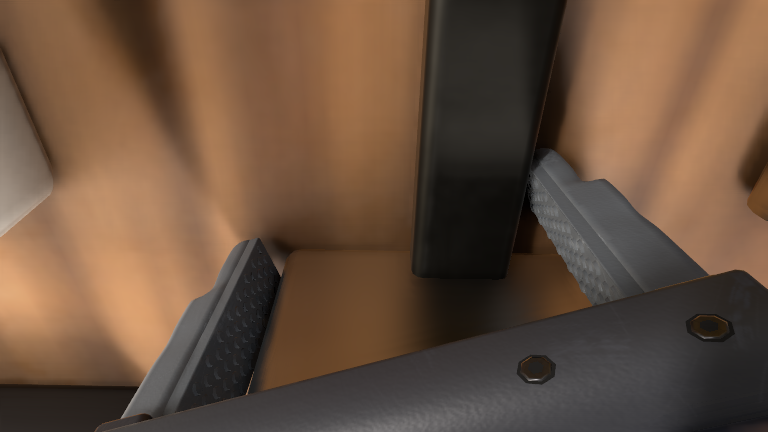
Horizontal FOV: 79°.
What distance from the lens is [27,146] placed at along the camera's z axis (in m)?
0.135

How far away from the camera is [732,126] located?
139mm

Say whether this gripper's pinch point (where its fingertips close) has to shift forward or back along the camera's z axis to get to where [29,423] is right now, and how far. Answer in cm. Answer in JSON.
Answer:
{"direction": "forward", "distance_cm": 3.7}

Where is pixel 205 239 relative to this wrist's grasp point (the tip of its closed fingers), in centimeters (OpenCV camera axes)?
(-6.7, 0.6, 0.9)

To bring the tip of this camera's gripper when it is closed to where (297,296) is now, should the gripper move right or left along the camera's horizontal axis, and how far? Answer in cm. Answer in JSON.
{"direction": "left", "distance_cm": 3.0}

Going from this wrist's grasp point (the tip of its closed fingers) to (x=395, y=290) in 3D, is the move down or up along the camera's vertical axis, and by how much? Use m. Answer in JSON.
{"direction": "down", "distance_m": 0.021}

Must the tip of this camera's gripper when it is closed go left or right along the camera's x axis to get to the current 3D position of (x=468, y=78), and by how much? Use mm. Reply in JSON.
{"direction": "right", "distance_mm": 18}

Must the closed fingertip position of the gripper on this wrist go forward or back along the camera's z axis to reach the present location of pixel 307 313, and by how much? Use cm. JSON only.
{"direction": "back", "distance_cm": 1.9}

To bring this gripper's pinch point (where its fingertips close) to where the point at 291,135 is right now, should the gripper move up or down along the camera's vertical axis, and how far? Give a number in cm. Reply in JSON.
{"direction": "up", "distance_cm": 2.7}

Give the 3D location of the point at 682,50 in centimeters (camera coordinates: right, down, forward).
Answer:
(8.2, -4.5, 12.7)

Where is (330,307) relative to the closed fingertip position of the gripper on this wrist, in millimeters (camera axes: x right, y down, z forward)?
(-19, 25, -17)

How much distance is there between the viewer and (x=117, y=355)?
0.201 metres

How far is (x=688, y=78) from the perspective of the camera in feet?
0.431

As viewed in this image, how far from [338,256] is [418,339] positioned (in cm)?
4.4

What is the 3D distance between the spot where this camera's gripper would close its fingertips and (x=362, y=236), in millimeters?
14

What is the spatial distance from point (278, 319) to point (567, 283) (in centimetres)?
9.2

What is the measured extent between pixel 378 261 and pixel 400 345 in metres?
0.036

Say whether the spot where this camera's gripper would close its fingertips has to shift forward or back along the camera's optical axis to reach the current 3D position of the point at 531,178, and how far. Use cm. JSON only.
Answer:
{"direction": "back", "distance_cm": 2.0}

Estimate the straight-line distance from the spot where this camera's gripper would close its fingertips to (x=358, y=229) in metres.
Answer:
0.014

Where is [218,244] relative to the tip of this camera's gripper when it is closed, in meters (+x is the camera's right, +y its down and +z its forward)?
(-0.062, 0.008, 0.010)
